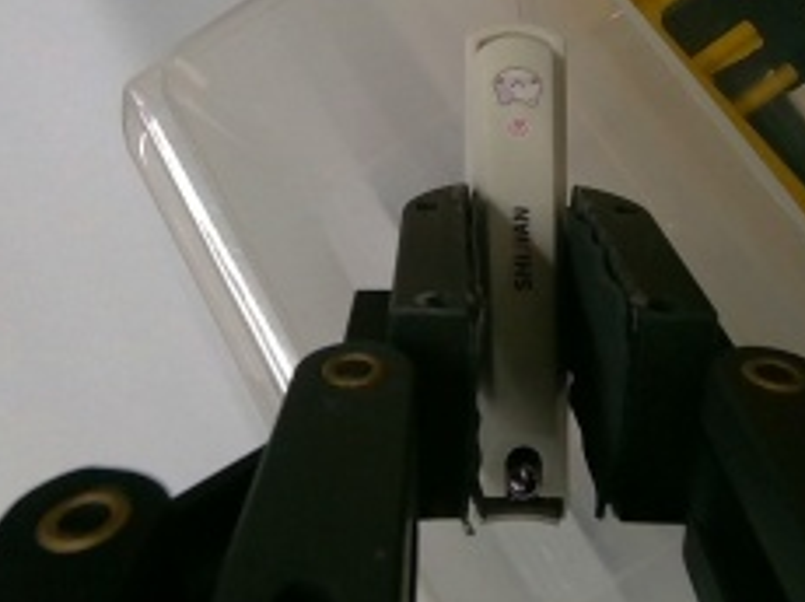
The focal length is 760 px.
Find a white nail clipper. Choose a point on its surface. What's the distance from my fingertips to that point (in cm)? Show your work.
Where the fingertips would meet: pixel (503, 251), depth ~ 11.2 cm
White nail clipper: pixel (512, 54), depth ~ 9.5 cm
Ahead = object depth - fingertip depth = 9.5 - 11.2 = -1.7 cm
Right of the fingertips ~ 0.0 cm
Down from the fingertips ~ -2.6 cm
Total distance = sqrt(ahead**2 + right**2 + down**2) = sqrt((-1.7)**2 + 0.0**2 + (-2.6)**2) = 3.1 cm
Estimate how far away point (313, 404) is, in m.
0.066
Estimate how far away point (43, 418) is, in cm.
21.7
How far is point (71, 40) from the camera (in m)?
0.255
